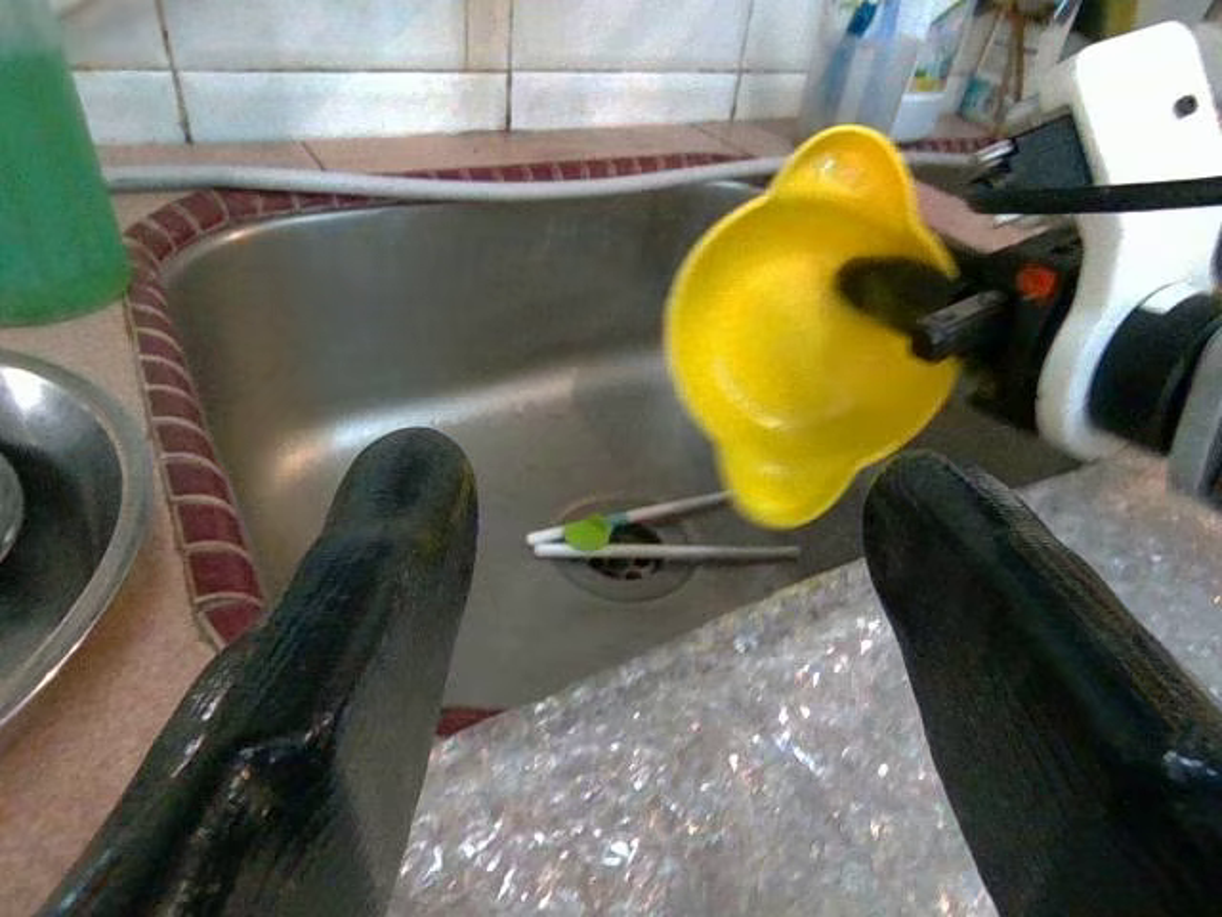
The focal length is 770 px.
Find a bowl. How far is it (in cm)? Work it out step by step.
Position in the image: (802, 354)
Opposite edges: (723, 219), (910, 438)
Span in pixels = √((910 − 723)² + (438 − 219)²) = 288 px
Real span ≈ 10.5 cm
Distance from the camera = focal length × real span / span in pixels = 770 × 10.5 / 288 = 28.1 cm
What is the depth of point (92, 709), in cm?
15.6
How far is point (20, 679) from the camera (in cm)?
14.1
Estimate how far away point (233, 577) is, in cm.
19.4
